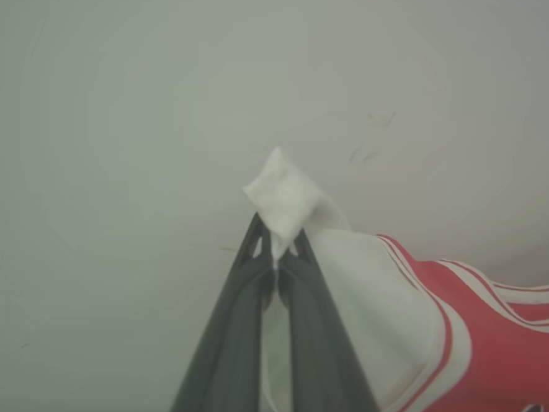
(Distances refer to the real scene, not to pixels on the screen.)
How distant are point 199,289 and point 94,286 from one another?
0.337 feet

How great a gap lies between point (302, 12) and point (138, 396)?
1.411 ft

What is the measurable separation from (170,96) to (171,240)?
12.5 centimetres

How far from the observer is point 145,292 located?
0.30m

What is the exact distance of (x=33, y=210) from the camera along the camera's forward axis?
0.27 metres

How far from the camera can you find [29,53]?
8.60 inches

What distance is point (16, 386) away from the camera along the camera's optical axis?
0.35 m

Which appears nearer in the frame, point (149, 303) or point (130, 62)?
point (130, 62)

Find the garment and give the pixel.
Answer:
[511,353]

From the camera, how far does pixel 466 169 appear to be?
0.24 meters

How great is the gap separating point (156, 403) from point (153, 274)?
7.37 inches

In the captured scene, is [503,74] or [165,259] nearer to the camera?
[503,74]

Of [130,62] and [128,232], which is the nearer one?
[130,62]

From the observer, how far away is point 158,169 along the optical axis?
0.25m

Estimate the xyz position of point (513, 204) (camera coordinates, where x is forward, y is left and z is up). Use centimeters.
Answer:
(25.3, -21.0, 0.1)

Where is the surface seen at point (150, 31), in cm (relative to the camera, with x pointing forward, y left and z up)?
(21.1, 8.9, 12.4)

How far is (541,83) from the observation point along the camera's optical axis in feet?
0.70

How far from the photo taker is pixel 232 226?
0.883ft

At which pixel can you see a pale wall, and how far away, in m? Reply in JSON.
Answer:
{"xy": [77, 94], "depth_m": 0.229}
